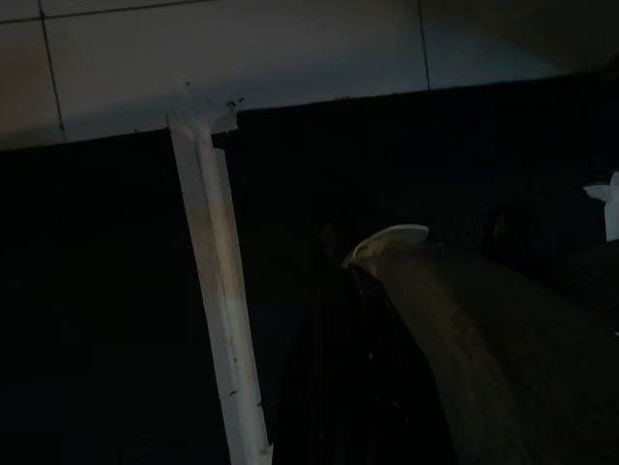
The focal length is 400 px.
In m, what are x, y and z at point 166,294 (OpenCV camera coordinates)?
(-0.215, 0.096, 0.570)

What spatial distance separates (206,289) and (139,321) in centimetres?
10.9

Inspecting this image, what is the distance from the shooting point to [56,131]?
1.798 ft

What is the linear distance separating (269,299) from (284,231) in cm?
10.5

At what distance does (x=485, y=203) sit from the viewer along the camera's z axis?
597 millimetres

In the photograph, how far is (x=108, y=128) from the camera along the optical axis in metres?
0.553

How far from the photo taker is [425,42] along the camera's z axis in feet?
1.929

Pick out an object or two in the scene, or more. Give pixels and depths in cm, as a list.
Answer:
- pale table leg (218, 291): 57.5 cm

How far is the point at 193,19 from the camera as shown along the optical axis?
0.554m

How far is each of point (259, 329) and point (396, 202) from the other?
0.279m

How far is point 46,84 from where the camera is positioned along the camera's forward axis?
21.44 inches

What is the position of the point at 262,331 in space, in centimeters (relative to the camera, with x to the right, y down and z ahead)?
(-7.6, 15.2, 58.2)

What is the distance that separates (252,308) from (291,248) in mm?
106

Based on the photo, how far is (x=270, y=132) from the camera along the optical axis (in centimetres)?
57.0

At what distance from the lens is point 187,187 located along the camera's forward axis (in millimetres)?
565
